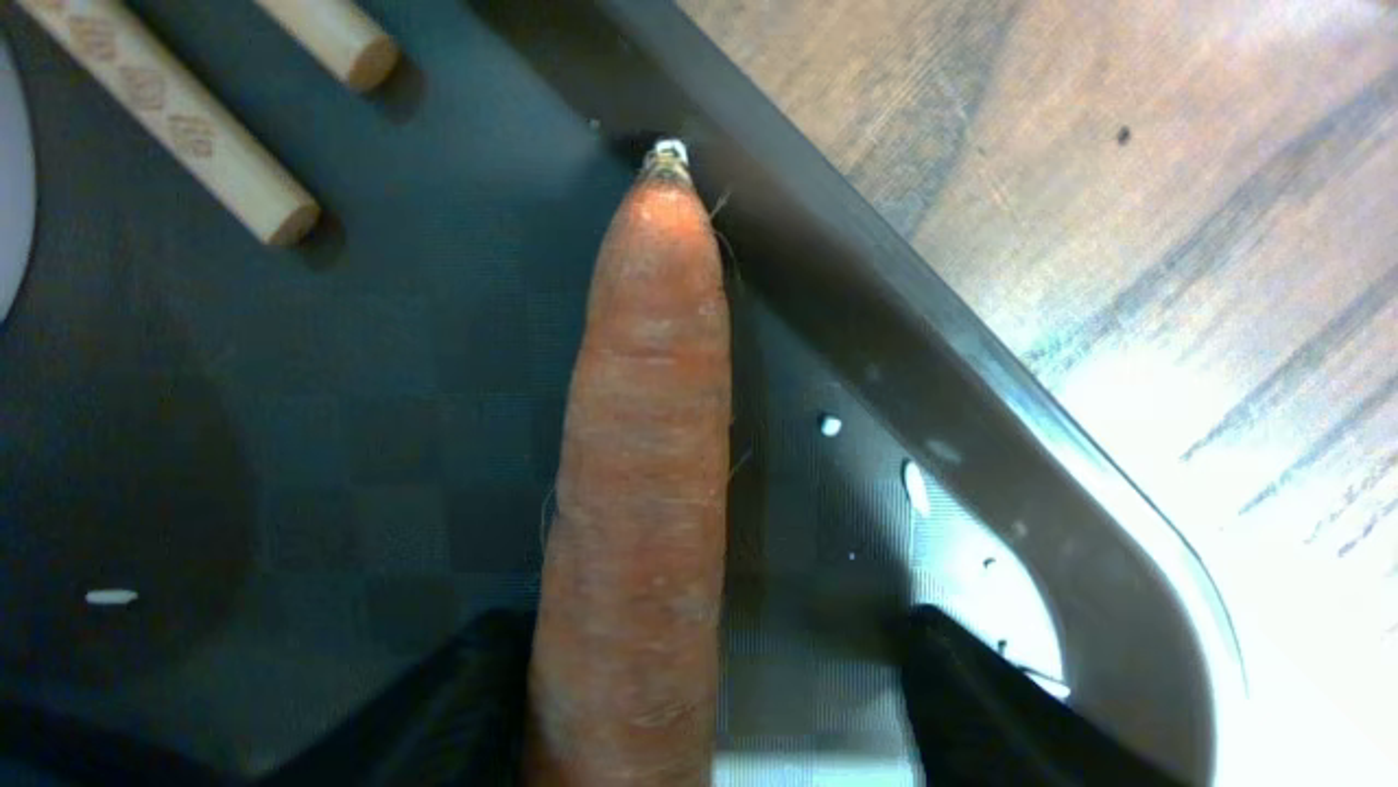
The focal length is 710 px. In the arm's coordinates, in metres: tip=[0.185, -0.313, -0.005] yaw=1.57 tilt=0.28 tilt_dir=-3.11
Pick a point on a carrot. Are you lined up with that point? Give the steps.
Carrot: pixel (623, 667)
Going straight down, the gripper lands at: (697, 646)
Offset right in the image: about -0.007 m
Offset up in the image: about 0.008 m (measured parallel to the ground, though from here the point appears below the landing spot)
Image right, in the arm's axes = (cos(yaw), sin(yaw)) = (cos(1.57), sin(1.57)) = (0.001, 1.000)
Image up, in the arm's axes = (-sin(yaw), cos(yaw)) = (-1.000, 0.001)
Move = offset right * image right + offset up * image up = -0.007 * (0.001, 1.000) + 0.008 * (-1.000, 0.001) = (-0.008, -0.007) m
Target = tip + move = (0.185, -0.313) + (-0.008, -0.007) = (0.177, -0.320) m
Length of the move = sqrt((-0.008)^2 + (-0.007)^2) = 0.011 m
Lined up (within 0.02 m)? 0.011 < 0.02, so yes
